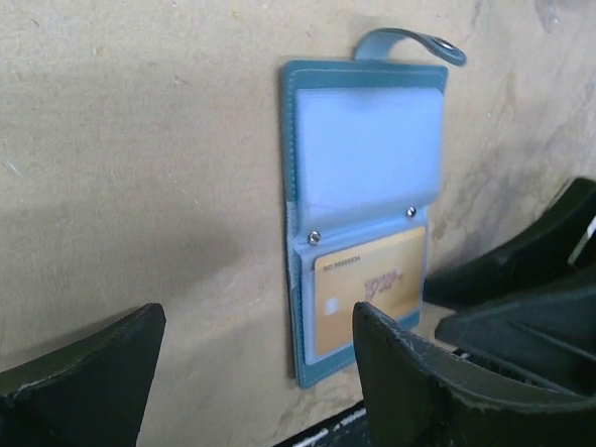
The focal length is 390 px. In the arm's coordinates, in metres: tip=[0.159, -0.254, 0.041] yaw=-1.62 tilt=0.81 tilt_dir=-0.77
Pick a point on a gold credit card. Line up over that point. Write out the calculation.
Gold credit card: at (379, 272)
Where the gripper would land: (221, 289)
Error right in the picture ≈ 0.091 m
Error up in the picture ≈ -0.008 m (measured parallel to the ground, though from here the point appears above the landing spot)
Picture right, in the arm's axes = (cos(yaw), sin(yaw)) = (cos(-1.62), sin(-1.62)) = (-0.049, -0.999)
Picture up, in the arm's axes = (-sin(yaw), cos(yaw)) = (0.999, -0.049)
Move = error right × picture right + error up × picture up = 0.091 × (-0.049, -0.999) + (-0.008) × (0.999, -0.049) = (-0.012, -0.091) m
Goal = tip + move = (0.159, -0.254) + (-0.012, -0.091) = (0.147, -0.345) m
Length of the move = √((-0.012)² + (-0.091)²) = 0.092 m
Lined up to begin with (within 0.02 m)? 0.092 ≥ 0.02, so no
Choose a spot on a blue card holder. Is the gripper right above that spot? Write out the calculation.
Blue card holder: at (364, 116)
Where the gripper would land: (221, 289)
Error right in the picture ≈ 0.070 m
Error up in the picture ≈ 0.074 m
Picture right, in the arm's axes = (cos(yaw), sin(yaw)) = (cos(-1.62), sin(-1.62)) = (-0.049, -0.999)
Picture up, in the arm's axes = (-sin(yaw), cos(yaw)) = (0.999, -0.049)
Move = error right × picture right + error up × picture up = 0.070 × (-0.049, -0.999) + 0.074 × (0.999, -0.049) = (0.070, -0.074) m
Goal = tip + move = (0.159, -0.254) + (0.070, -0.074) = (0.229, -0.328) m
Length of the move = √(0.070² + (-0.074)²) = 0.102 m
Lined up (within 0.02 m)? 0.102 ≥ 0.02, so no
